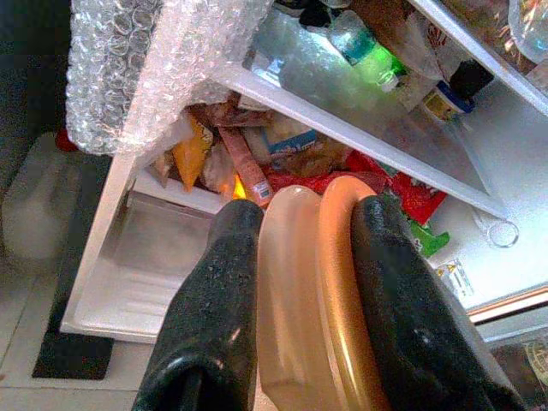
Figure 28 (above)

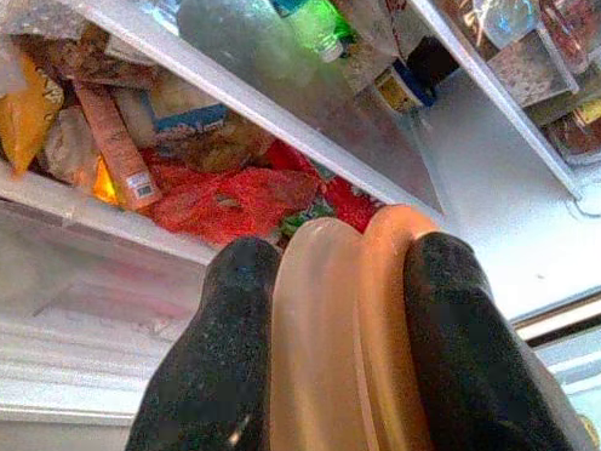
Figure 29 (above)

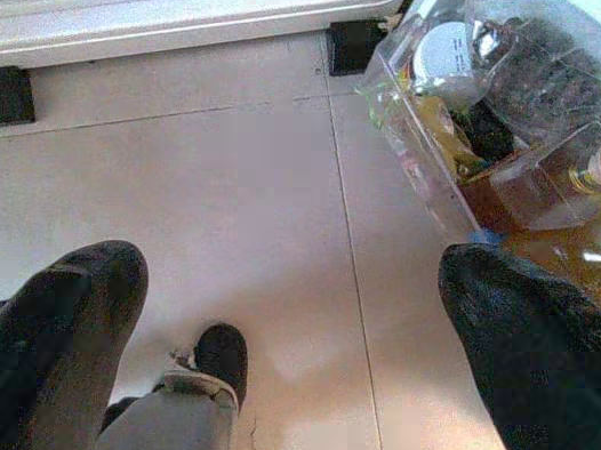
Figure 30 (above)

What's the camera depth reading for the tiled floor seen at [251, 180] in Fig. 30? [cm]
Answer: 63.1 centimetres
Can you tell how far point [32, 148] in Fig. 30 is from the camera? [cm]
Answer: 60.2 centimetres
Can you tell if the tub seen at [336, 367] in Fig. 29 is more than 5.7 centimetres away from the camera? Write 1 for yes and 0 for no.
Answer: 1
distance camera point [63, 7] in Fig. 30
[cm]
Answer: 51.0 centimetres
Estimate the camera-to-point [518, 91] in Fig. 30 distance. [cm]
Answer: 36.4 centimetres
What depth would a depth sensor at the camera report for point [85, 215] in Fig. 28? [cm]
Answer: 26.1 centimetres
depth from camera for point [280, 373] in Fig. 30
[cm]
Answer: 62.5 centimetres
